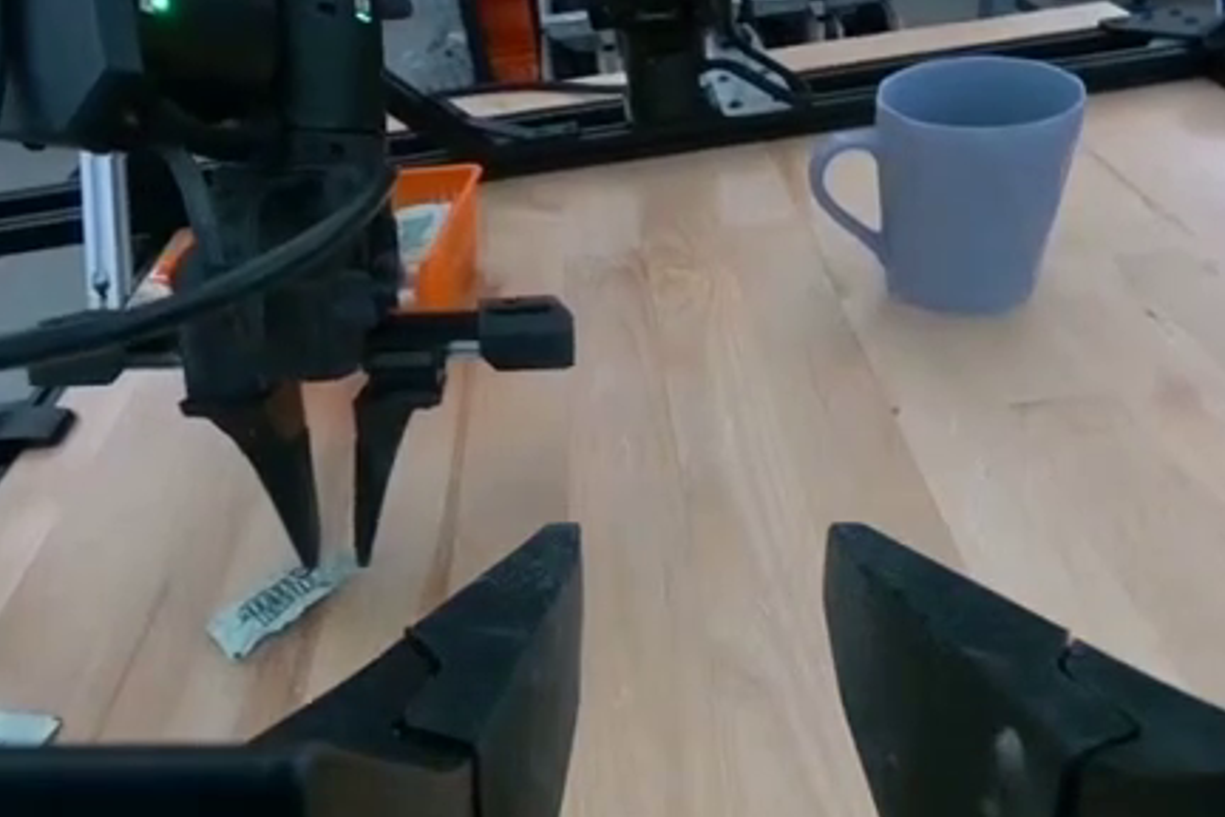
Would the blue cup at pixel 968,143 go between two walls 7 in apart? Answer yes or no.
yes
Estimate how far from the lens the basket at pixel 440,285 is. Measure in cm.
around 46.7 cm
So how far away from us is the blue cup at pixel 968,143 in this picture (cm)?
around 37.9 cm
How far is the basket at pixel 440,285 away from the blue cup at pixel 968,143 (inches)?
around 10.0 in
